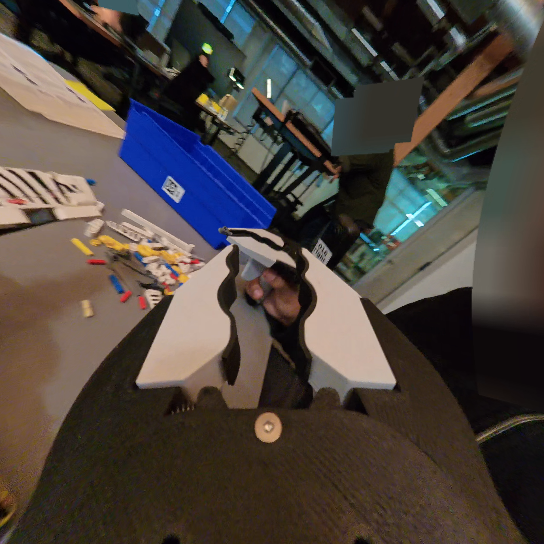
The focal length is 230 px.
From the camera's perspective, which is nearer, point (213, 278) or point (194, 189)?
point (213, 278)

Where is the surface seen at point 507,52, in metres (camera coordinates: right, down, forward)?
(2.099, -1.950, 2.031)

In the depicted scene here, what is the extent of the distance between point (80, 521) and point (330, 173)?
178.1 centimetres

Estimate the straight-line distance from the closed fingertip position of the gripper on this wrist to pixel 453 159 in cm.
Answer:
435.4

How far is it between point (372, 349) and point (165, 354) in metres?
0.064

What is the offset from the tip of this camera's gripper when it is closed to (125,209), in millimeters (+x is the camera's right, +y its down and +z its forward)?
(-211, -75, 176)

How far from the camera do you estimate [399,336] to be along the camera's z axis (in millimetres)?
77

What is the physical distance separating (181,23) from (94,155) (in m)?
6.333

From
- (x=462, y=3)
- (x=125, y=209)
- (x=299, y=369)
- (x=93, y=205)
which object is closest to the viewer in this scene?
(x=93, y=205)

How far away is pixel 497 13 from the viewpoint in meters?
1.692

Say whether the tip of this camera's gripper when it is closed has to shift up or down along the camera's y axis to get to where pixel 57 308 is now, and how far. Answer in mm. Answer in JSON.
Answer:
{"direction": "down", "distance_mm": 44}

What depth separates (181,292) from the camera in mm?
96

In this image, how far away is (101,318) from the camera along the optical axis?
20.7cm

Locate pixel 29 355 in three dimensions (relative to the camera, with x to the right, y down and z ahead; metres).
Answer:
(-0.167, 0.057, 0.157)

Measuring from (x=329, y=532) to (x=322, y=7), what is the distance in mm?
5394

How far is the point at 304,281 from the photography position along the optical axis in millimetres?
104

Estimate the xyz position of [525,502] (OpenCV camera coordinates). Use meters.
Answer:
(0.184, 0.167, 0.165)

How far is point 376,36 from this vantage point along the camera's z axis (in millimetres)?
3369

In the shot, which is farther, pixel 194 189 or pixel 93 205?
pixel 194 189

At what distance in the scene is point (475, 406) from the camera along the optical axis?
218 mm

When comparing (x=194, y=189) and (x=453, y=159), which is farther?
(x=453, y=159)

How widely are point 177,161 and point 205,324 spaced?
1.350ft

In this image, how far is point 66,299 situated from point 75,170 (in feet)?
0.776

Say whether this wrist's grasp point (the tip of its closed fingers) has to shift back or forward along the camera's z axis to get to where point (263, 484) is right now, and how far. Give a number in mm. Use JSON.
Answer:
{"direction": "back", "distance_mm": 110}

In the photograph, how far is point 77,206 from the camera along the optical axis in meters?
0.162

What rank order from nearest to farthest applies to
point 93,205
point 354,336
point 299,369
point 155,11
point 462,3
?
point 354,336, point 93,205, point 299,369, point 462,3, point 155,11

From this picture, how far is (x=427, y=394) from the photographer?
0.198 feet
